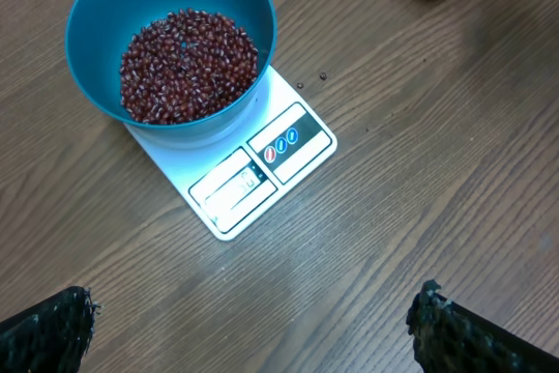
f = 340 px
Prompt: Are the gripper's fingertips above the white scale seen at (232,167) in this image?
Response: No.

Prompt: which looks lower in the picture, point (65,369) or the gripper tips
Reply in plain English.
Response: In the picture, point (65,369) appears lower than the gripper tips.

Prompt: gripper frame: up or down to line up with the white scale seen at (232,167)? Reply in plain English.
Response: It's down.

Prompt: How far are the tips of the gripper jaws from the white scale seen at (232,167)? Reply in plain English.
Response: The gap is 238 millimeters.

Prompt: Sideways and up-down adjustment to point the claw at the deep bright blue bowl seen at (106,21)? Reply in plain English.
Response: You'd go 134 millimeters left and 74 millimeters up.

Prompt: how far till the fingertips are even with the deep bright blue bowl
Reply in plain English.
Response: Roughly 263 millimeters.

